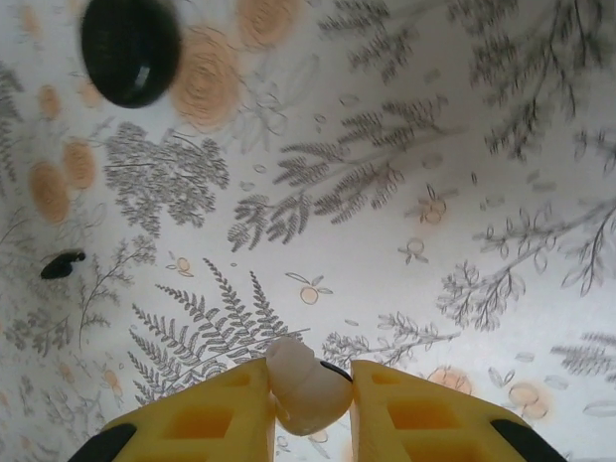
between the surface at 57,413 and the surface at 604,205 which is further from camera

The surface at 57,413.

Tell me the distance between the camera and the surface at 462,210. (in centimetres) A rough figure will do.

About 13 cm.

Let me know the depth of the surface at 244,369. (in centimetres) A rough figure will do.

About 8 cm.

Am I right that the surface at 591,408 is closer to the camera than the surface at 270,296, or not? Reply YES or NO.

YES.

